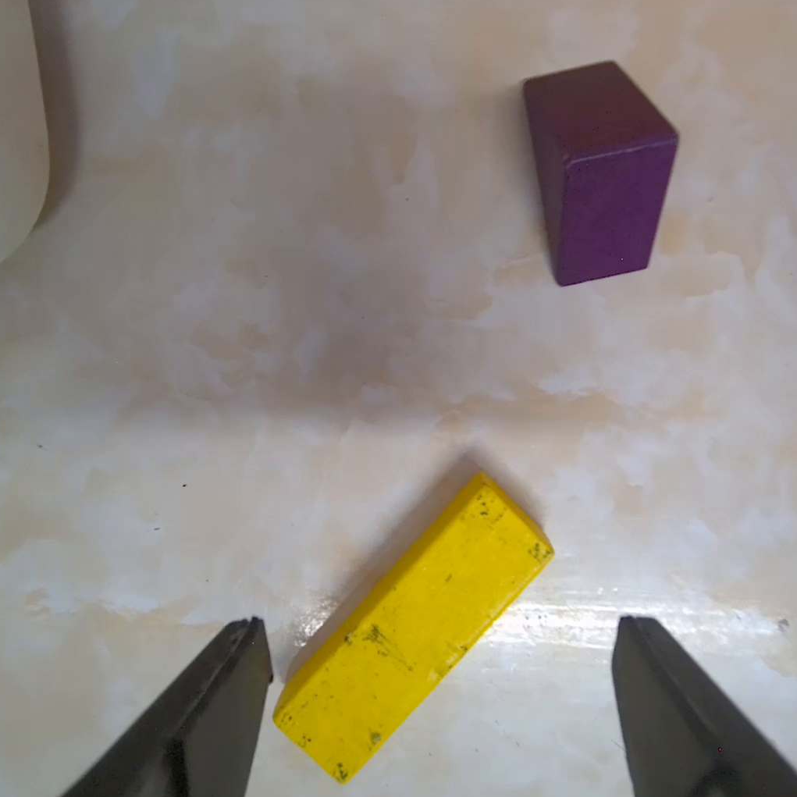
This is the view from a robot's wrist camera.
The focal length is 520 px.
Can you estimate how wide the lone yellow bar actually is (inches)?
In reality, the lone yellow bar is 1.2 inches wide.
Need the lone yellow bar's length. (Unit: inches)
Taking its longest dimension, the lone yellow bar measures about 3.6 inches.
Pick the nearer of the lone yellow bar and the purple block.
Weighing the lone yellow bar against the purple block for camera distance, the nearer is the purple block.
